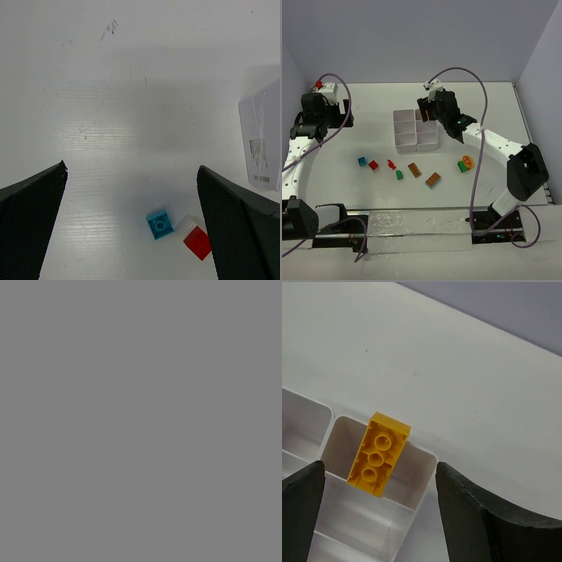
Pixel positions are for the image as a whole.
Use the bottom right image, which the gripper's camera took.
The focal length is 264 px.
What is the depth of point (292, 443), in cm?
34.7
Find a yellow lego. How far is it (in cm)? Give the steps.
Position in the image: (378, 453)
Opposite edges: (362, 490), (393, 418)
Span in pixels = sqrt((393 - 362)^2 + (490 - 418)^2) = 78 px
True span ≈ 6.5 cm
Depth = focal length * true span / span in pixels = 264 * 6.5 / 78 = 22.0 cm
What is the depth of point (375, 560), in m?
0.311
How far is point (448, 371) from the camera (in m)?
0.398
